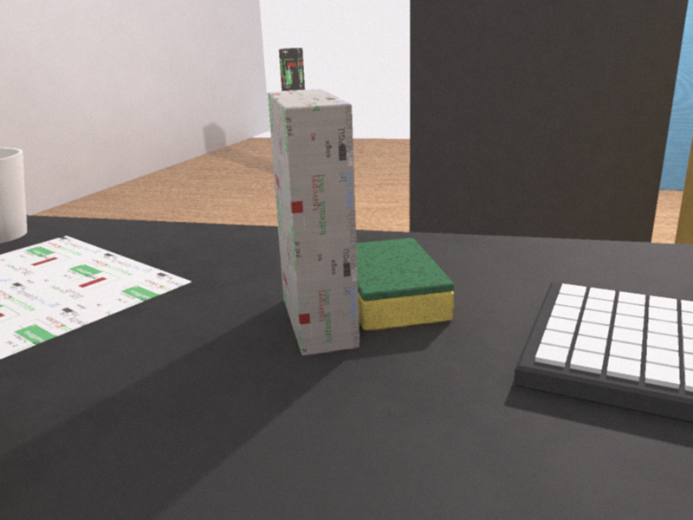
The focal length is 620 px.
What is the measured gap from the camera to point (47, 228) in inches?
26.36

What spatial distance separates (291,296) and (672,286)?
0.29 meters

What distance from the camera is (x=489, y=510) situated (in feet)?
0.88

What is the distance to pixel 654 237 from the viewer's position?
258.6 centimetres

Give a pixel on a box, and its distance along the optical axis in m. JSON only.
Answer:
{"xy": [316, 217], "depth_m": 0.364}

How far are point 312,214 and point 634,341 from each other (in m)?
0.20

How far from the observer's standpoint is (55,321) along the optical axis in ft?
1.49

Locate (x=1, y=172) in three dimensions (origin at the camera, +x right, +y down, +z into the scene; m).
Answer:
(-0.338, -0.086, 0.603)

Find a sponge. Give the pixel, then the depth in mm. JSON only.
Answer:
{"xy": [400, 286], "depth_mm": 420}

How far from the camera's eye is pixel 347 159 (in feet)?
1.17

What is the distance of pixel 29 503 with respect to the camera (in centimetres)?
28.1

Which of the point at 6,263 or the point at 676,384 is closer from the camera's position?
the point at 676,384

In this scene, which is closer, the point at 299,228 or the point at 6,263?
the point at 299,228

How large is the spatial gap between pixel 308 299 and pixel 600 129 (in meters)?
1.58

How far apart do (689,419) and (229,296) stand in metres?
0.32

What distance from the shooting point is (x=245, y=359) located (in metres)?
0.39

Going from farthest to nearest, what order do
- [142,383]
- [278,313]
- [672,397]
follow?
[278,313] → [142,383] → [672,397]

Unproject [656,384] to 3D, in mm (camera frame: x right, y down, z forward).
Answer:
(164, 66, 327)

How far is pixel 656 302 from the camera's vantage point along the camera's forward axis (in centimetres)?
41.1
